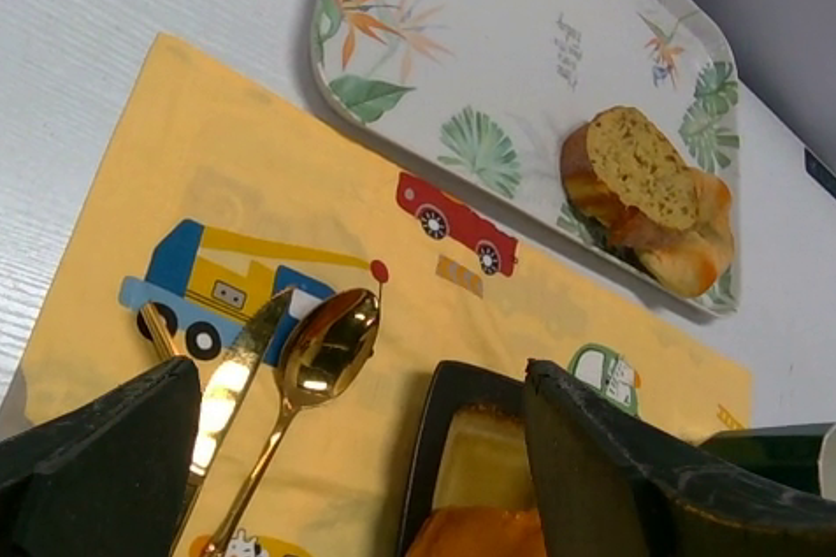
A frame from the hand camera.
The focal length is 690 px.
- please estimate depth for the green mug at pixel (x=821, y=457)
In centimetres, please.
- 43 centimetres.
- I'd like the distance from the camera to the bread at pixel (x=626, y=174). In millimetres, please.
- 487 millimetres.
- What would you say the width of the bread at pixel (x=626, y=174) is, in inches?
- 3 inches.
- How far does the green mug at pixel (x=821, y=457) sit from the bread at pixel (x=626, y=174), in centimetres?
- 22 centimetres.
